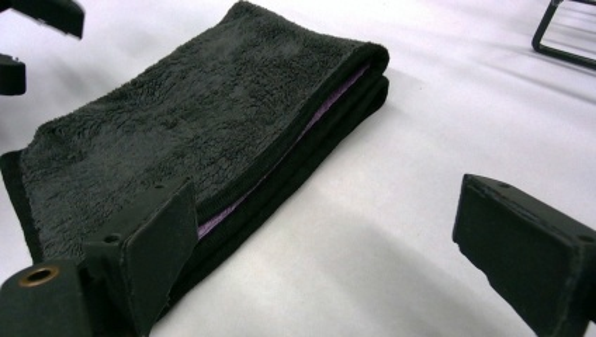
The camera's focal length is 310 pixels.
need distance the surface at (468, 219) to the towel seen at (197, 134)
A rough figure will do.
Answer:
Roughly 138 millimeters.
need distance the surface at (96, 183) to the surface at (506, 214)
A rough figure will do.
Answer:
Roughly 184 millimeters.
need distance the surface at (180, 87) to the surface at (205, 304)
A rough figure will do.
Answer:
Roughly 133 millimeters.
